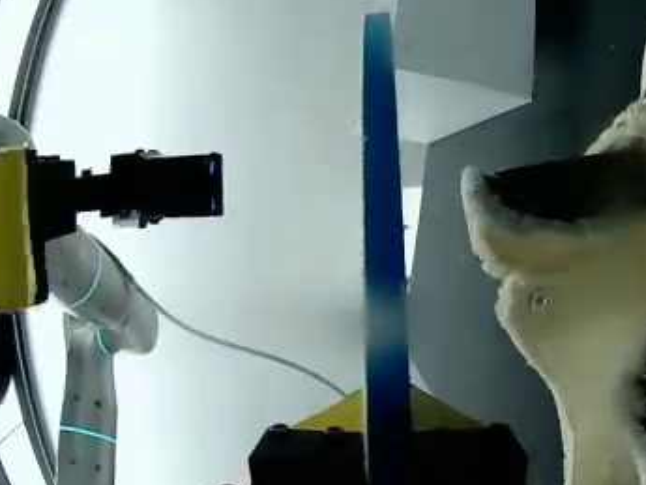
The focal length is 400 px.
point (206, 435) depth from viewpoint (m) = 1.617
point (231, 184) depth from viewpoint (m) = 1.552
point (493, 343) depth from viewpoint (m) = 0.357
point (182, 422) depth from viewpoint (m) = 1.610
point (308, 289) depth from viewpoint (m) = 1.607
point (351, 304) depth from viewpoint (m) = 1.619
